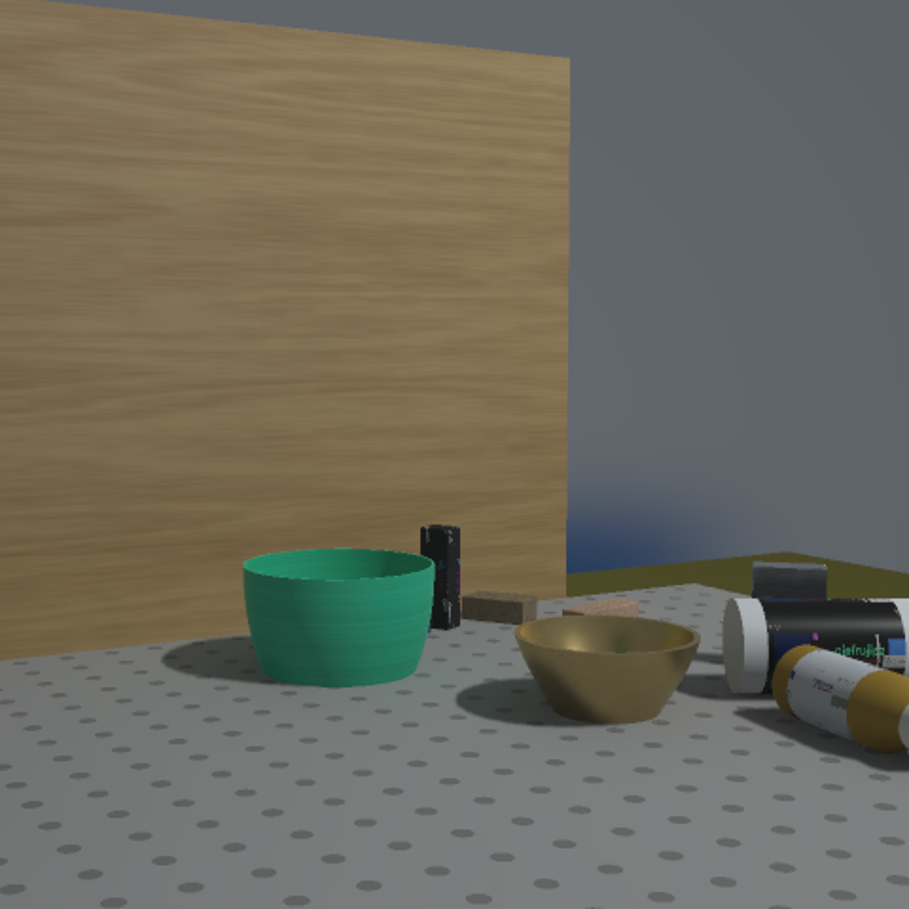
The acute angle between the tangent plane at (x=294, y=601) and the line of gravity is 3°.
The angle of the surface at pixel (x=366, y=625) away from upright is 7°.
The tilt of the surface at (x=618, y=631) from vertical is 21°.
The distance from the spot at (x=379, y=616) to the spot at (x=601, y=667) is 16.6 centimetres.
